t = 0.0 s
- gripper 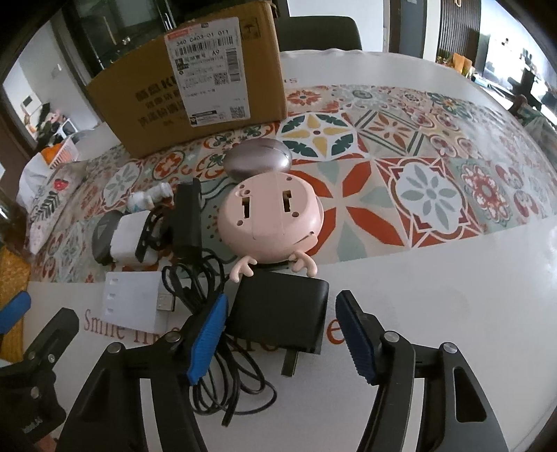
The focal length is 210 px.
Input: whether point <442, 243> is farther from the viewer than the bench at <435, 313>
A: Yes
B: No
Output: A
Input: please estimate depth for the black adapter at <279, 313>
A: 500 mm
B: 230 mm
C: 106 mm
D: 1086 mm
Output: C
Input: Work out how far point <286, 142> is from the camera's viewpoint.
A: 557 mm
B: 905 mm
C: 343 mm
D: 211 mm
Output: D
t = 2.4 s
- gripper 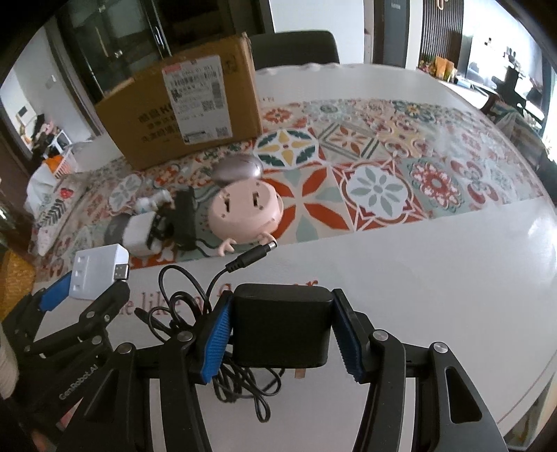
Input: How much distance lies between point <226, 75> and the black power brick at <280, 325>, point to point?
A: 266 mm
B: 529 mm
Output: A
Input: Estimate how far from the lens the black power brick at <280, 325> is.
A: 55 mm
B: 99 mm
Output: B
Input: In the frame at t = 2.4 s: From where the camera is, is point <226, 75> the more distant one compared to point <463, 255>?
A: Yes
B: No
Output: A
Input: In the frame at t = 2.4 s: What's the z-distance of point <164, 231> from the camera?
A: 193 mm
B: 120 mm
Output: A
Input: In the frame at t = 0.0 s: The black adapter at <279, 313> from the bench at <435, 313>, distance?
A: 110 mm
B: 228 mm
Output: A
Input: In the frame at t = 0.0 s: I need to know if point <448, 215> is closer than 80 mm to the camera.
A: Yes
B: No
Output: B
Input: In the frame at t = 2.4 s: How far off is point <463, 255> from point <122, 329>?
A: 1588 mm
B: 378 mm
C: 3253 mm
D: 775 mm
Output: B
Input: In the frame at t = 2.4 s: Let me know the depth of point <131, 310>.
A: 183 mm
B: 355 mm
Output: A
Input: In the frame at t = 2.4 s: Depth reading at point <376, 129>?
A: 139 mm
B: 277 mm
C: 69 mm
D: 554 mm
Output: B
